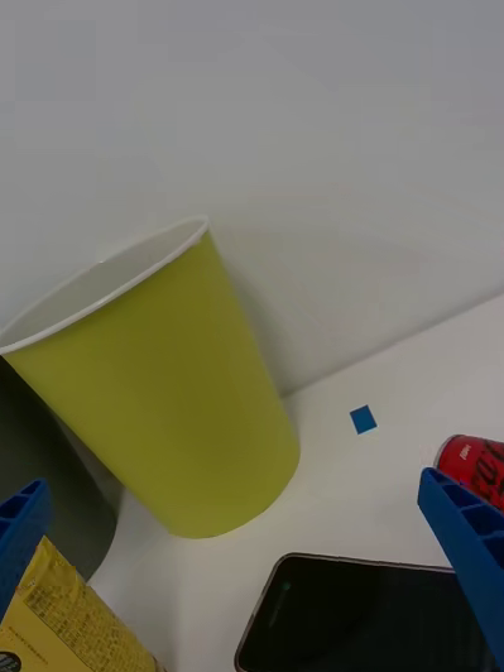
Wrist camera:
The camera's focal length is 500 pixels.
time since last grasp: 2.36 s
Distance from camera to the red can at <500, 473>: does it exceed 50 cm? no
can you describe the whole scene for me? a tapered yellow-green container stands on a white surface against a plain pale wall, with a dark grey object and a yellow package to its left. a black phone lies in front and a red can is partly in view on the right, near a little blue square. blue gripper fingers poke in from both sides.
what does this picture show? a yellow-green bin or cup on a white surface by a pale wall, with a few other items around it and blue gripper fingers at the edges.
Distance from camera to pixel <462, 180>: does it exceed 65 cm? no
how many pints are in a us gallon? there are 8 pints in a us gallon.
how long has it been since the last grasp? it's been 2.36 seconds.
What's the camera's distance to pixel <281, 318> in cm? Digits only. 53.8
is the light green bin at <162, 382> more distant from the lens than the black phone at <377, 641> yes
